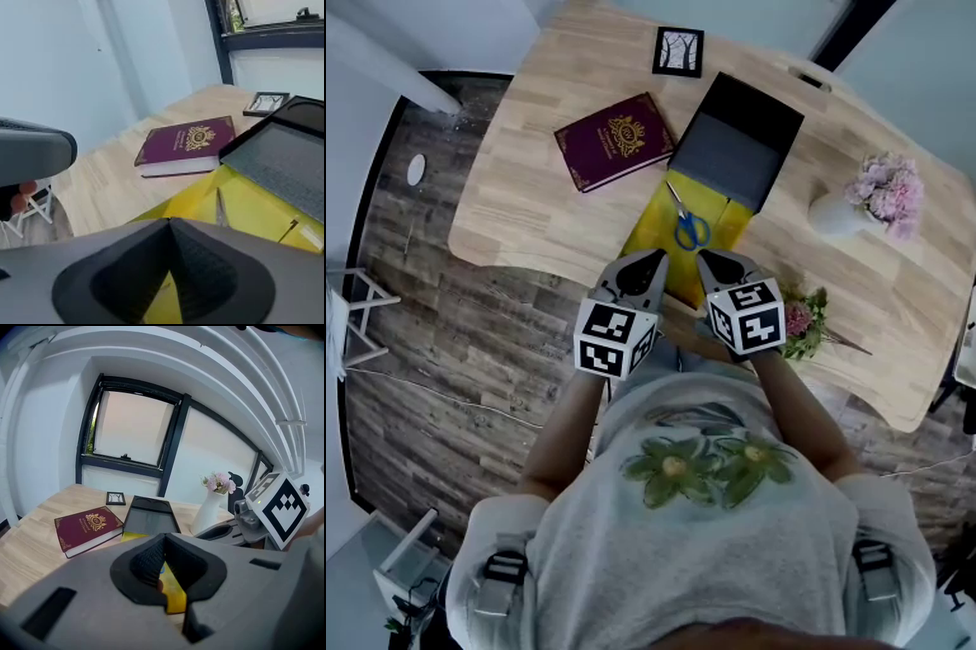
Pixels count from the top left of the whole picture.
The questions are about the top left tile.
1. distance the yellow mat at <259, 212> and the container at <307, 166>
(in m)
0.099
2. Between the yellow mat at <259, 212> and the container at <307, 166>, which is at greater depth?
yellow mat
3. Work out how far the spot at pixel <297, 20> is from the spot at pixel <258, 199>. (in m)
0.978
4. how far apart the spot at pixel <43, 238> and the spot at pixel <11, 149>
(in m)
1.714
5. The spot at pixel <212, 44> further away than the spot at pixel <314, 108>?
Yes
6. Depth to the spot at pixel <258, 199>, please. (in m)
0.276
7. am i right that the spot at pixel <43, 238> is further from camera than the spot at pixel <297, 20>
Yes
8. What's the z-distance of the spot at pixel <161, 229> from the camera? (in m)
0.103
